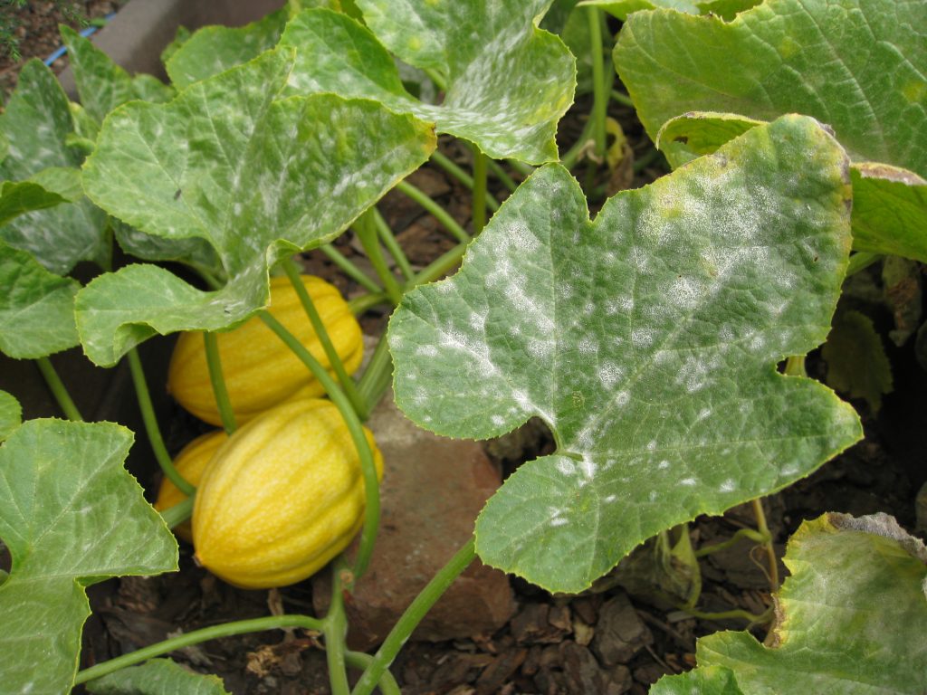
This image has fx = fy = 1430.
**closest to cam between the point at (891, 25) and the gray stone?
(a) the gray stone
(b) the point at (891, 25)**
b

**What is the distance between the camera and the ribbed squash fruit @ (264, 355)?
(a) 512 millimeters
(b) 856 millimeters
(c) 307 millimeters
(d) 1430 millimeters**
b

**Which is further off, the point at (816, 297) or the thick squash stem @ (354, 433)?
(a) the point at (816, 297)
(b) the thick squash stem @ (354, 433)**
b

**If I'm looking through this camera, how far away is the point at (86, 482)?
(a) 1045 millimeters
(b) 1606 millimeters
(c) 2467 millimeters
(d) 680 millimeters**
d

